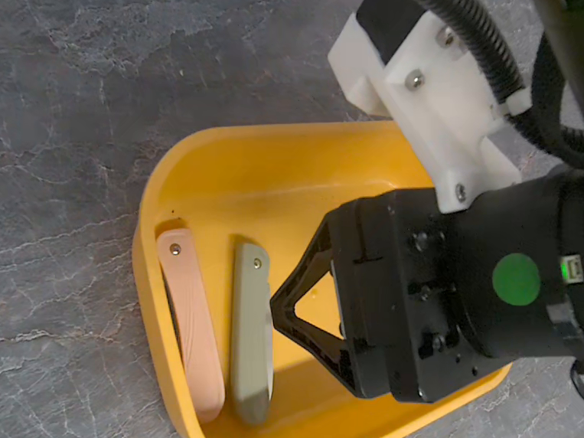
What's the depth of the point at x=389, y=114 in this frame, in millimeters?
It's roughly 209 millimeters from the lens.
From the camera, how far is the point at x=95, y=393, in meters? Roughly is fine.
The camera is 0.25 meters from the point at x=95, y=393.
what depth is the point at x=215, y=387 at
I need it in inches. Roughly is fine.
Estimated at 11 inches.
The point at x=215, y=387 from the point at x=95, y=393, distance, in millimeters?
Around 61 millimeters, point to point.
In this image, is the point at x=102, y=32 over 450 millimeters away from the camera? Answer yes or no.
no
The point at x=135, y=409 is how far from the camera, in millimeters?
260 millimeters.
